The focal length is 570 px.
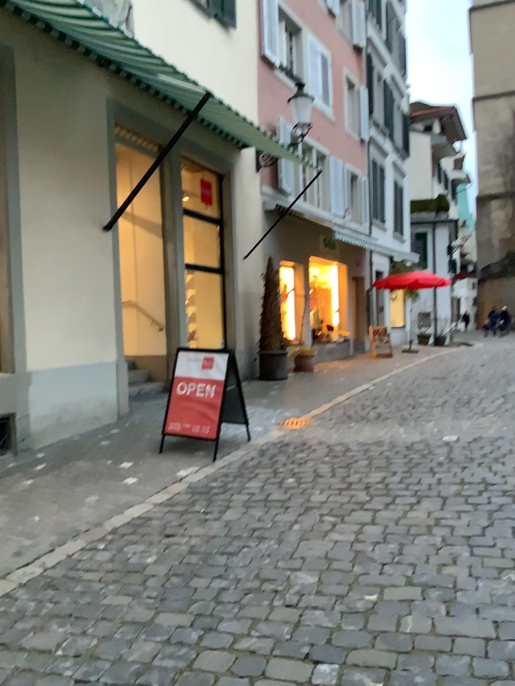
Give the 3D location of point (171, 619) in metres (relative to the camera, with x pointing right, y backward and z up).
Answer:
(-0.38, -2.53, -1.26)

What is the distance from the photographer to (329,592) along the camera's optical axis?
2.62 metres

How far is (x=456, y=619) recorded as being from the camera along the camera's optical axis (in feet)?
7.50

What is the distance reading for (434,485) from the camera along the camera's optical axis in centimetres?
392

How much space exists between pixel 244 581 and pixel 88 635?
752mm

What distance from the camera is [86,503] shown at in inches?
164

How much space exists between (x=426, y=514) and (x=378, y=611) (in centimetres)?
112

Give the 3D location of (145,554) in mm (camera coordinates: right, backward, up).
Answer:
(-638, -3250, -1256)

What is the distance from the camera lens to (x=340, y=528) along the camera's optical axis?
3.35 m

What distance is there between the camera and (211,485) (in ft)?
14.6

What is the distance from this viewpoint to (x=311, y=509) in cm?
372

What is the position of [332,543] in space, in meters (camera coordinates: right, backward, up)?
(0.42, -3.14, -1.15)

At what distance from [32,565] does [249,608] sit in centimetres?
144

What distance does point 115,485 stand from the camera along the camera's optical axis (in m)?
4.57

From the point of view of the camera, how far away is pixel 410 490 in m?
3.87
